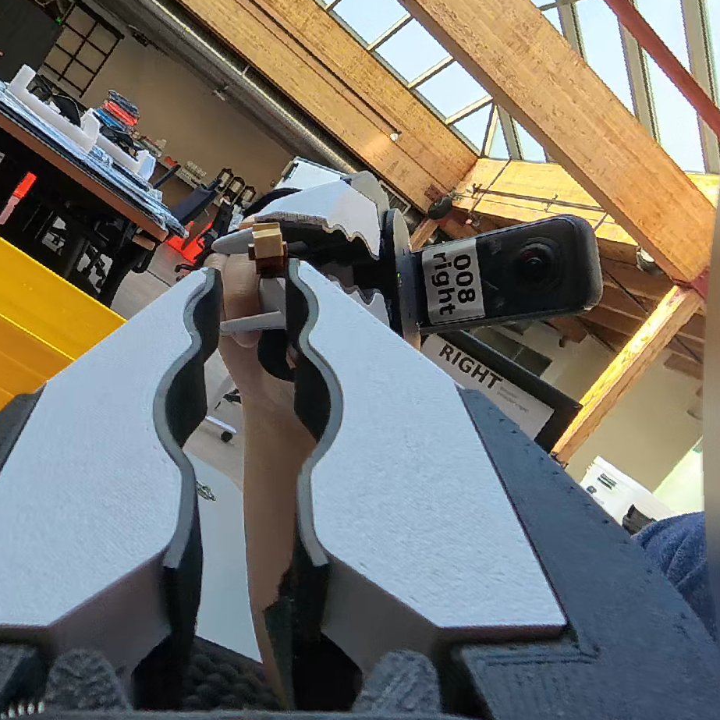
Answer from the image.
**Question:** Is the surface at 557,253 at a shallower depth than the surface at 582,73?
[1] Yes
[2] No
**Answer:** [1]

**Question:** Is the surface at 15,438 at a shallower depth than the surface at 449,266?
[1] No
[2] Yes
**Answer:** [2]

**Question:** Is the surface at 321,625 at a shallower depth than the surface at 82,669?
[1] Yes
[2] No
**Answer:** [2]

